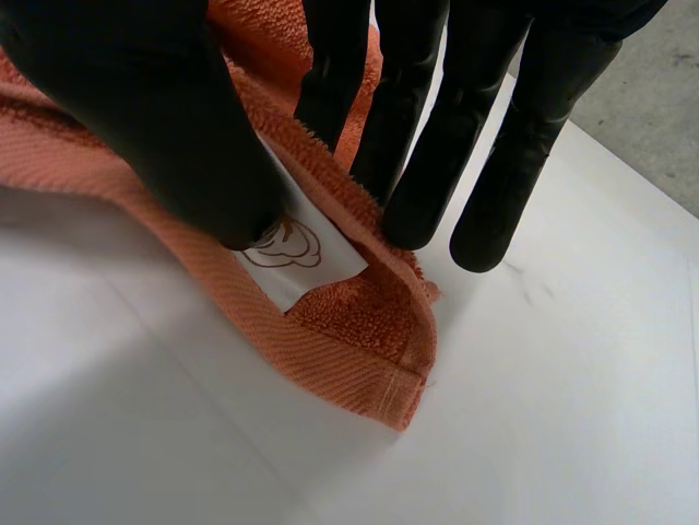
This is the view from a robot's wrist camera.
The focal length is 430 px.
**I'm trying to tell which is farther from the camera, the point at (478, 373) or the point at (130, 307).**
the point at (478, 373)

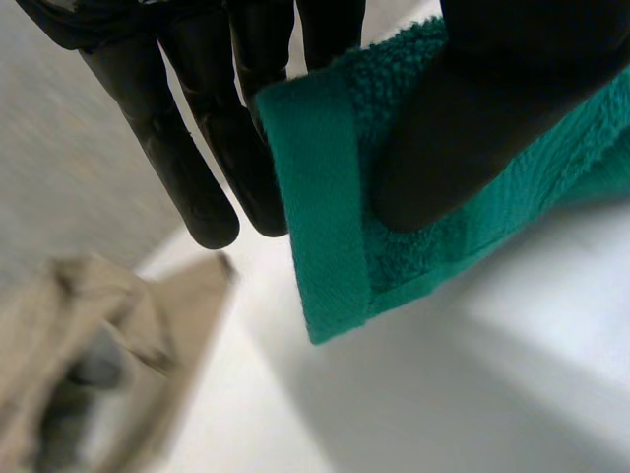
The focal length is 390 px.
**I'm trying to tell which is farther from the camera, the point at (85, 127) or the point at (219, 292).**
the point at (85, 127)

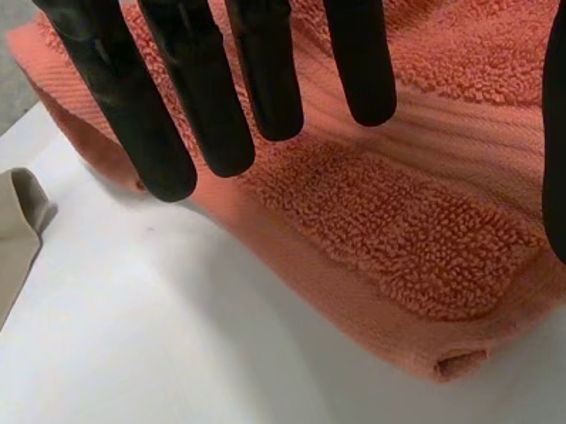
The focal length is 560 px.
**I'm trying to tell which is farther from the camera, the point at (4, 61) or the point at (94, 174).**
the point at (4, 61)

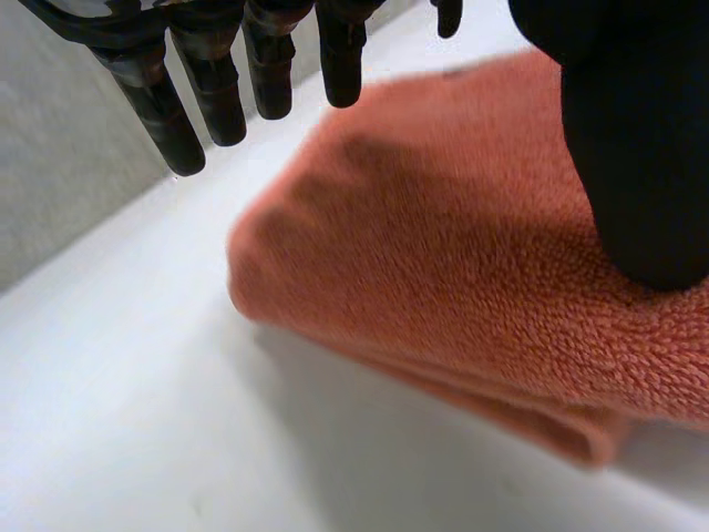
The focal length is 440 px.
**I'm trying to tell which is farther from the camera, the point at (76, 403) or the point at (3, 389).**
the point at (3, 389)

